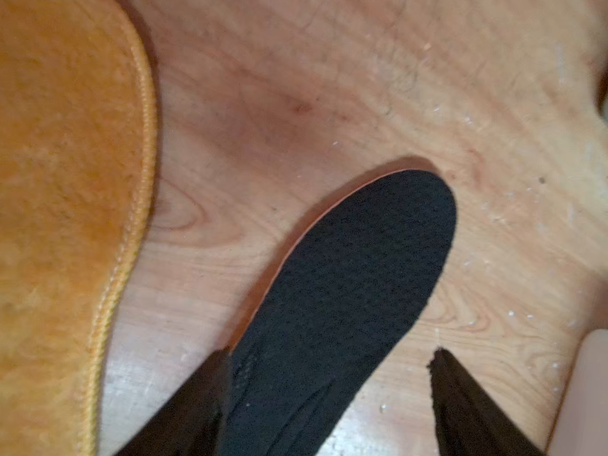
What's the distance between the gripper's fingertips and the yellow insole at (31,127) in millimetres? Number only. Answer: 133
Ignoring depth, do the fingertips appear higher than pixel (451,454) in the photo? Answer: yes
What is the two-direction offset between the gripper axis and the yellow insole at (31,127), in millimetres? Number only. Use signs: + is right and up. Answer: (-110, 61)
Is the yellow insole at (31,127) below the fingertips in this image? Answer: no
